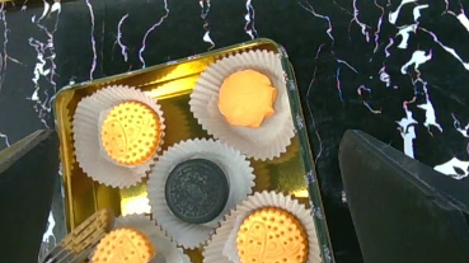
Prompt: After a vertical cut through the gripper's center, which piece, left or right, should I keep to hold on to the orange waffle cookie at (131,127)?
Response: left

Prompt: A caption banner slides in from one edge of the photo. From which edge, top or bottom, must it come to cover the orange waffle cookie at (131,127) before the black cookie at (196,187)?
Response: top

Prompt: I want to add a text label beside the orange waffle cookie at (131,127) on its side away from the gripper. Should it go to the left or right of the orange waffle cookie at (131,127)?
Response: left

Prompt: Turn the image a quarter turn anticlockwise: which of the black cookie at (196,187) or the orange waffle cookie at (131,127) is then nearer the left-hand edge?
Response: the orange waffle cookie

